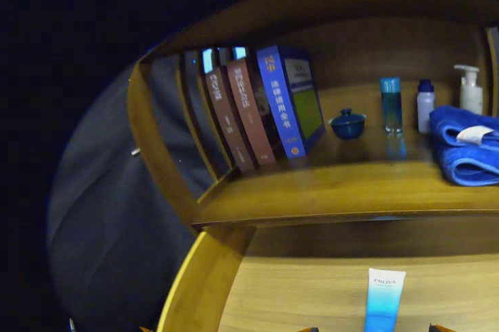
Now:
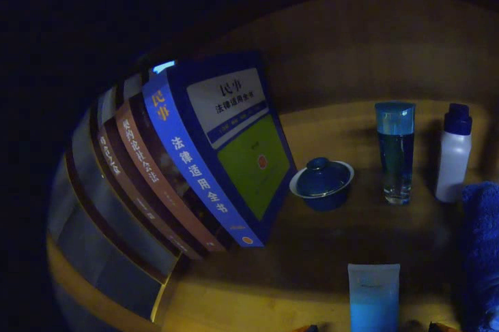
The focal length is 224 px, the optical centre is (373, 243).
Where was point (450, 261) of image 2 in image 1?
[427, 151]
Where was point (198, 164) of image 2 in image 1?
[284, 96]
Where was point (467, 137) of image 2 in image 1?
[431, 93]
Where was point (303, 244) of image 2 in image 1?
[334, 151]
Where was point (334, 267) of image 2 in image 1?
[354, 156]
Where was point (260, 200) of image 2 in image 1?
[309, 128]
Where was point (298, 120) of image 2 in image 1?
[329, 94]
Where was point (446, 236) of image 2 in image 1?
[424, 144]
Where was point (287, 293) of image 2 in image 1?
[323, 167]
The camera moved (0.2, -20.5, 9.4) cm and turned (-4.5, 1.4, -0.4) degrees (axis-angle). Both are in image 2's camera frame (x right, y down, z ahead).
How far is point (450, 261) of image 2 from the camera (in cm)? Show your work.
In image 1: (427, 151)
Lens distortion: too large to triangulate
Depth: about 20.3 cm
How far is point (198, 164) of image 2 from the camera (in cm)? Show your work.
In image 1: (284, 96)
Lens distortion: too large to triangulate
Depth: about 13.0 cm
